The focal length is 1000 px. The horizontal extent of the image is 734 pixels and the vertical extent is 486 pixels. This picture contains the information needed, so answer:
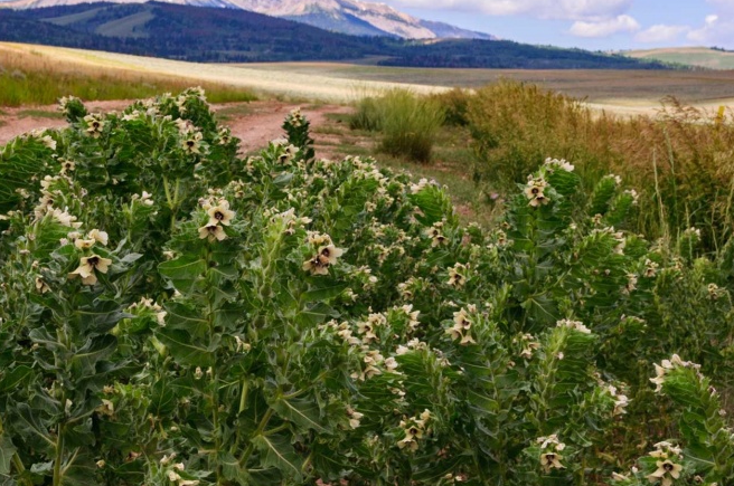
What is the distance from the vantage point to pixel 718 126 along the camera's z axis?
10021 mm

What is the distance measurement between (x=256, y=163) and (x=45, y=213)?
1.86 m

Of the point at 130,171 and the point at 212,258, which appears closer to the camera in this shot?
the point at 212,258

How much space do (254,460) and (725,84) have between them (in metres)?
78.1

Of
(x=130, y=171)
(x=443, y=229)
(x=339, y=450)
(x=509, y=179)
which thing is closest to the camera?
(x=339, y=450)

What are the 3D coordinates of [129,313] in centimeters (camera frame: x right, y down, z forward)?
(-56, 17, 234)

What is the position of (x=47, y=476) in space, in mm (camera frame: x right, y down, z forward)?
(-774, 569, 2397)

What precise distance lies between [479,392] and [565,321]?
1.37 ft

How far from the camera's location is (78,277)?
6.89 ft

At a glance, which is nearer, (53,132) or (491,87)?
(53,132)

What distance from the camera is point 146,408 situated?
2.35 metres

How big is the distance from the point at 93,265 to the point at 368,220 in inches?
119

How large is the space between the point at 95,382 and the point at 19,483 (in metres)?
0.30

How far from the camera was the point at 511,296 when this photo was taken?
144 inches

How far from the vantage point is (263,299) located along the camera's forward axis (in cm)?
231

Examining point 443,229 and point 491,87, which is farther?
point 491,87

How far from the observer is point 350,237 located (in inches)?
184

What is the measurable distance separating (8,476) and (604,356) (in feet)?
9.24

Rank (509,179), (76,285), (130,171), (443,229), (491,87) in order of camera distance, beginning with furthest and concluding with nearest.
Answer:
(491,87) > (509,179) > (443,229) > (130,171) > (76,285)

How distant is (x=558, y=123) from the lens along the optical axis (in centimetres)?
1465

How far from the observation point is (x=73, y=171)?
3.23 metres

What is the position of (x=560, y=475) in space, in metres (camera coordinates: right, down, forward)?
(0.51, 0.62, 2.81)

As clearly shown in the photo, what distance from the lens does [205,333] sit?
228 centimetres
